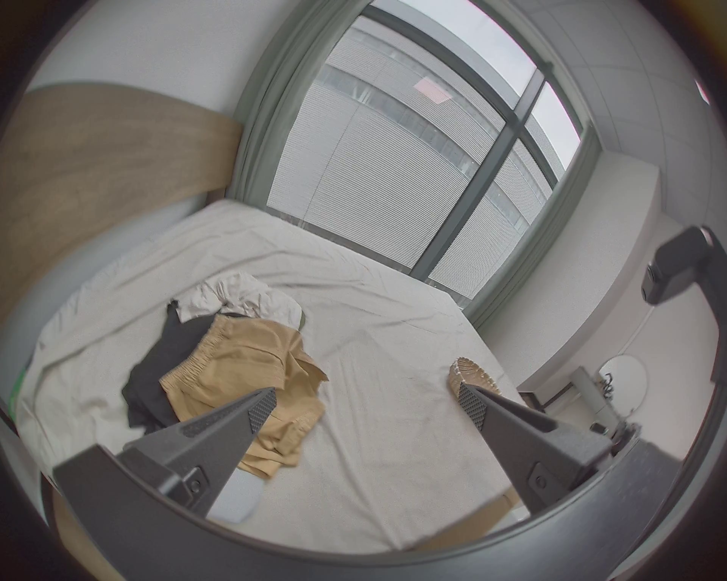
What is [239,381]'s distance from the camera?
0.811 ft

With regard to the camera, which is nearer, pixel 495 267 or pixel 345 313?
pixel 345 313

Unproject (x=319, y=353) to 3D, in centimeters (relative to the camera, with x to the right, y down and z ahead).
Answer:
(-12.3, 17.7, 53.1)

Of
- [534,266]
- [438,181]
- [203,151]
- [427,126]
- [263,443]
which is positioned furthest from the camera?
[534,266]

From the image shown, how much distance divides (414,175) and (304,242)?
3.017ft

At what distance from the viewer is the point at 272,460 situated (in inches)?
10.10

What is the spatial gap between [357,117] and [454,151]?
2.470 feet

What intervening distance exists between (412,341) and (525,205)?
171.5cm

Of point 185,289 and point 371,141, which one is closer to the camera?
point 185,289

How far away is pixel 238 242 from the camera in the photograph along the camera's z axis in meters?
0.73

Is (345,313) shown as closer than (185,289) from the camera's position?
No

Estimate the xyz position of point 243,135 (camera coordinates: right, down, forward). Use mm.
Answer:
(-692, -899, 838)

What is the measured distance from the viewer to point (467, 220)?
55.43 inches

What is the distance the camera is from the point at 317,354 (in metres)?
0.53

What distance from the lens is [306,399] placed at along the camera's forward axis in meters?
0.40

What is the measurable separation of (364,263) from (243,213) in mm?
808

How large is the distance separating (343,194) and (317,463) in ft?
4.60

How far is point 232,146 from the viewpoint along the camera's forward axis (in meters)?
0.82

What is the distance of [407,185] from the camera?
130.8 centimetres

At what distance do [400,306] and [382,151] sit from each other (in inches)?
40.74

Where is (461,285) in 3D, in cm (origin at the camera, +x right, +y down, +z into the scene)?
(94.8, -4.9, 176.5)

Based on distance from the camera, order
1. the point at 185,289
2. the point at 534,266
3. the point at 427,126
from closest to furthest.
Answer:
the point at 185,289 < the point at 427,126 < the point at 534,266

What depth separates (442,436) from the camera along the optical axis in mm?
476
